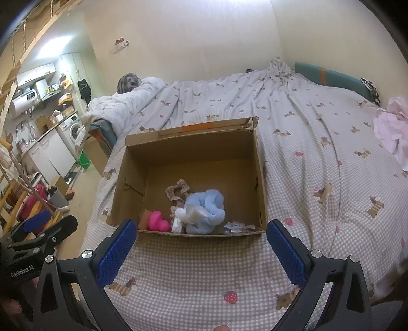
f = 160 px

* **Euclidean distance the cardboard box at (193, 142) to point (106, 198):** 34.8 cm
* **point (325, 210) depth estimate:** 22.9 cm
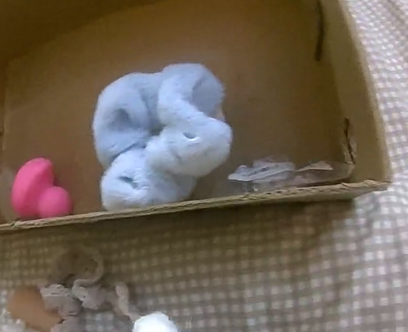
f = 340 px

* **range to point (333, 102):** 18.8 cm
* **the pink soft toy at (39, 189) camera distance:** 22.7 cm
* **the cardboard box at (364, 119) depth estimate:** 12.6 cm
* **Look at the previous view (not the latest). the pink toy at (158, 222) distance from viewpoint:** 31.5 cm
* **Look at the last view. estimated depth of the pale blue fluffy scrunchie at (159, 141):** 16.5 cm
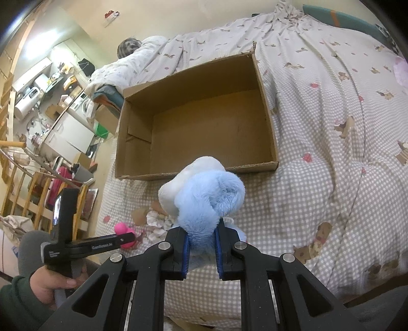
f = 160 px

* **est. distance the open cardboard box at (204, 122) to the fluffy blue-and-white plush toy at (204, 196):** 25.2 cm
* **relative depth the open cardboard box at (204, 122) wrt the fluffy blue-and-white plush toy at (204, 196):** 21.8 cm
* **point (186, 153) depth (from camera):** 32.3 cm
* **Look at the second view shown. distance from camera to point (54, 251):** 21.0 cm
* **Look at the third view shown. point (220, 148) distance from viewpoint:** 29.4 cm
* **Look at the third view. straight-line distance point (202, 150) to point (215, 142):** 3.1 cm
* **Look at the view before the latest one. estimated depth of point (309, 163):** 19.9 cm
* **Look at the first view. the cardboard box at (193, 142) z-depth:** 31.7 cm
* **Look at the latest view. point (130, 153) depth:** 31.2 cm
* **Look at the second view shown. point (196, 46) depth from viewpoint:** 24.6 cm
